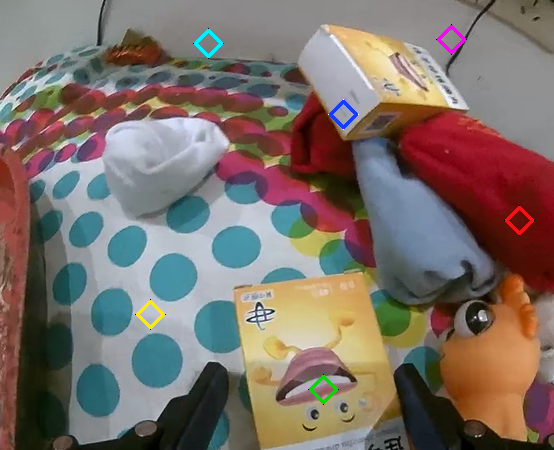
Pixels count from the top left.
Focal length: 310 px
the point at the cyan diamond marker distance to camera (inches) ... 11
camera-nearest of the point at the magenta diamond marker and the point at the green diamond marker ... point at the green diamond marker
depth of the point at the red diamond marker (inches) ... 4
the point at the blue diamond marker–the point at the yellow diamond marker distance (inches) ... 5
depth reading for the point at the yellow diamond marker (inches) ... 5
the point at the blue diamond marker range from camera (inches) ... 5
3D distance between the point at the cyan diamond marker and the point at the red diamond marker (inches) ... 12
